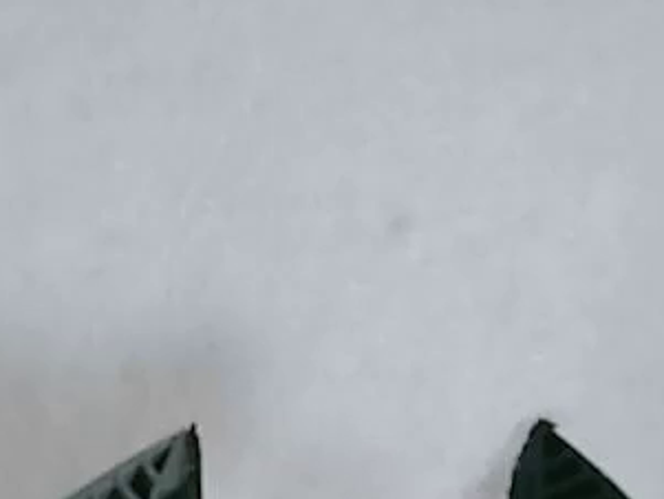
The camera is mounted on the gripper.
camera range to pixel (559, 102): 9.5 in.
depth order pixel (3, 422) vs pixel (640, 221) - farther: Pixel (640, 221).
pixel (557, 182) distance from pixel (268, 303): 2.9 in.
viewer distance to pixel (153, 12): 9.4 in.
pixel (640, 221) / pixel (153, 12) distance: 4.8 in.
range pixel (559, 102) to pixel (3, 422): 5.8 in.
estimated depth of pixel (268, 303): 8.0 in.
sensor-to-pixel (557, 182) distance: 9.1 in.
